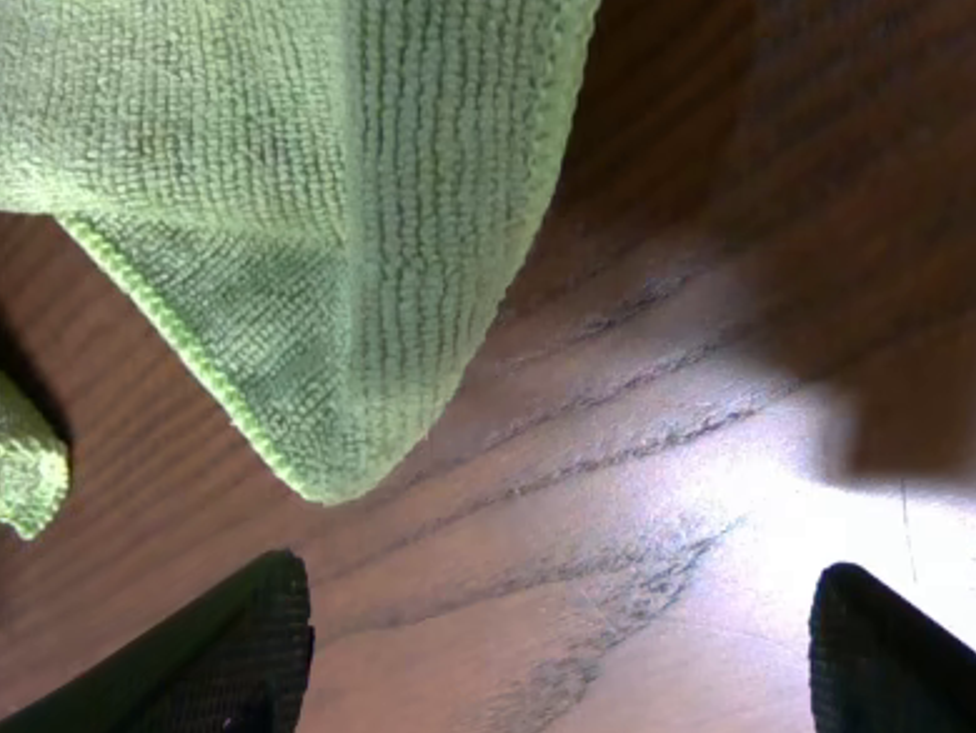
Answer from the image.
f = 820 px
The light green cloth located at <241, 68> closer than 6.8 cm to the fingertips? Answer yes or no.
no
